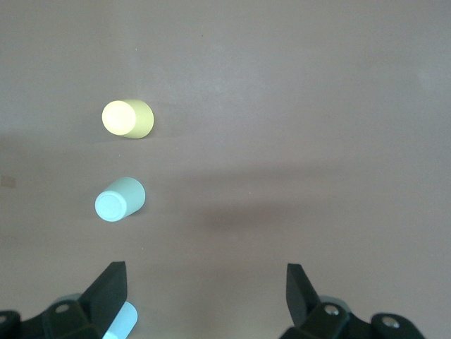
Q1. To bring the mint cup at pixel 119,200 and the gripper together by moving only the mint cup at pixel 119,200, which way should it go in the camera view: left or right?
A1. Right

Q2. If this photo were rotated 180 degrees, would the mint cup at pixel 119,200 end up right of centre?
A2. Yes

